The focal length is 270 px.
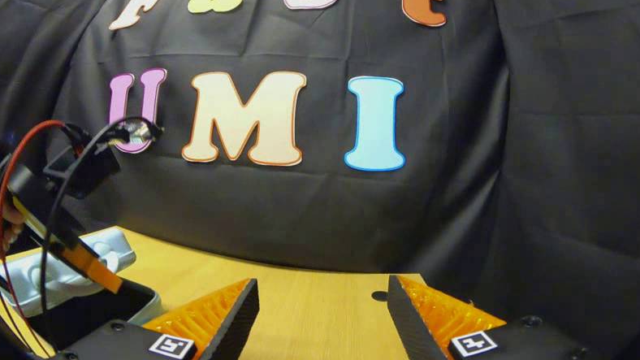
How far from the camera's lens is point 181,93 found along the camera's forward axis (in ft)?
2.190

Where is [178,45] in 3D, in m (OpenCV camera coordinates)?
(-0.479, -0.500, 0.662)

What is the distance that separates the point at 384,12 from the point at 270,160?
2.164 ft

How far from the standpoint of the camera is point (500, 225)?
0.698m

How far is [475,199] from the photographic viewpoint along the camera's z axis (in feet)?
2.400

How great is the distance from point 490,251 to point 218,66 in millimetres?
1111

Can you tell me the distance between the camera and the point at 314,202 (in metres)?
0.709

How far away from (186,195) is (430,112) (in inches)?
30.23

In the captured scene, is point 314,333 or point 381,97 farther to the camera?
point 381,97

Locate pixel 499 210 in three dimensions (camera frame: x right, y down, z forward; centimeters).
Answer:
(59.3, 12.5, 70.8)

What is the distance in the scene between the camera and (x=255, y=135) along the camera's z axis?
0.686 metres

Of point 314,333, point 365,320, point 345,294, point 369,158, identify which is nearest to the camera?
point 314,333

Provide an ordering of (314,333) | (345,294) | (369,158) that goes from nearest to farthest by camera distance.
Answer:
(314,333) → (345,294) → (369,158)

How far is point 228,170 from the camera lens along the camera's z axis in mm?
691

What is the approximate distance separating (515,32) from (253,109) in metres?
0.972

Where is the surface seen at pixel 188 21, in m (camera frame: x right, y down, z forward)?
(-0.466, -0.616, 0.660)

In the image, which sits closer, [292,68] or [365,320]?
[365,320]

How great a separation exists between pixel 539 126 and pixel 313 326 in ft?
2.856

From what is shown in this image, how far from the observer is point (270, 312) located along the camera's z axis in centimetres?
50.9

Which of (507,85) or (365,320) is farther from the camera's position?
(507,85)

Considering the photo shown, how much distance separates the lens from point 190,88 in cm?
66.8

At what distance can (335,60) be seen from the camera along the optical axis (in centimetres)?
68.1

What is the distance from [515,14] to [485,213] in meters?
0.862
